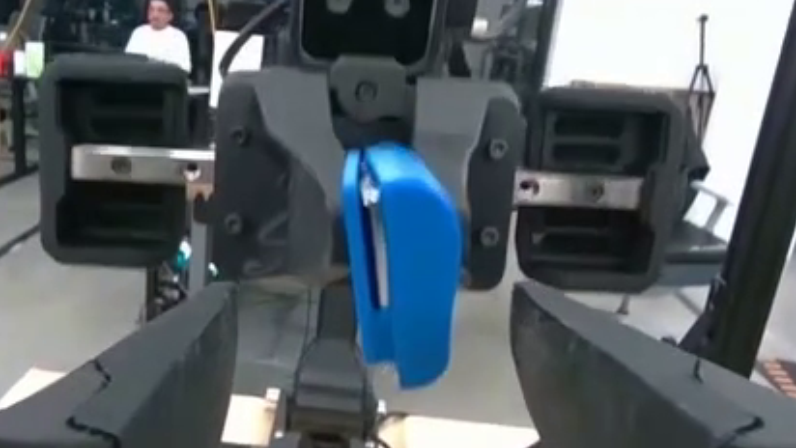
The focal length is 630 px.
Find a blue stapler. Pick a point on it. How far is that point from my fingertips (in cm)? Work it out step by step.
Where the fingertips would meet: pixel (378, 308), depth ≈ 11.0 cm
Blue stapler: pixel (400, 213), depth ≈ 9.4 cm
Ahead = object depth − fingertip depth = 9.4 − 11.0 = -1.6 cm
Right of the fingertips ≈ 0.2 cm
Down from the fingertips ≈ -1.7 cm
Straight-line distance = √(ahead² + right² + down²) = √((-1.6)² + 0.2² + (-1.7)²) = 2.3 cm
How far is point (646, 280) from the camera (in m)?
0.189
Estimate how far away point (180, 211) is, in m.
0.195
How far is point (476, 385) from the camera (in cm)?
239.6
